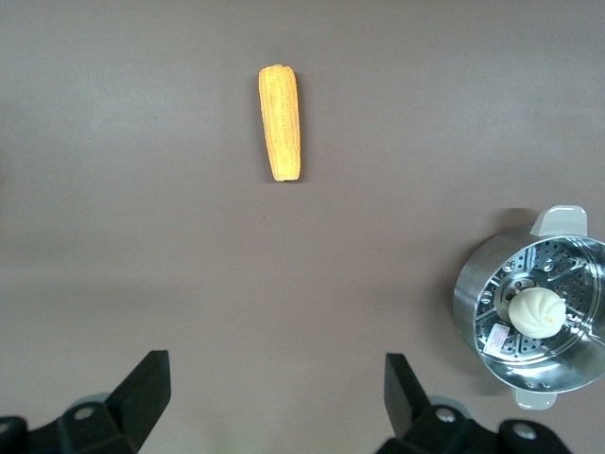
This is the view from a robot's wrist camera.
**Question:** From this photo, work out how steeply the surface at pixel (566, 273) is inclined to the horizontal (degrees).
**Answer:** 7°

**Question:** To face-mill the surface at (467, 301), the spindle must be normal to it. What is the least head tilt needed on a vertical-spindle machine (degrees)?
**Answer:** 88°

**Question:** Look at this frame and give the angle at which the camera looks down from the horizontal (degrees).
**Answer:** 78°

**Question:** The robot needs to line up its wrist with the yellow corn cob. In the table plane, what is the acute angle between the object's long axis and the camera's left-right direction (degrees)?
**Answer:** 86°

